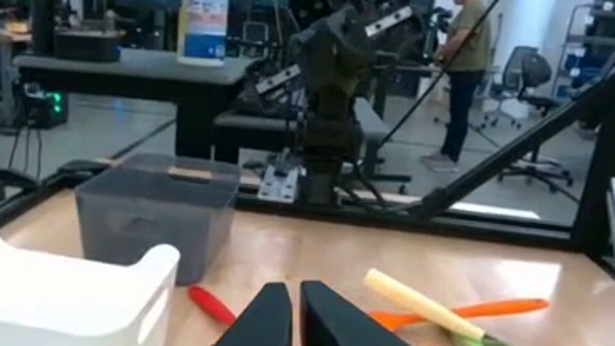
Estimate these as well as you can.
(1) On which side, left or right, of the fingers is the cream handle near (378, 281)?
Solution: Right
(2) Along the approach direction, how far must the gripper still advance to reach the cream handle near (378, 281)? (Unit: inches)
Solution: About 13.8 in
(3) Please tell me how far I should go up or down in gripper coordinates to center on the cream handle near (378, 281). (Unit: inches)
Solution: Down 7.1 in
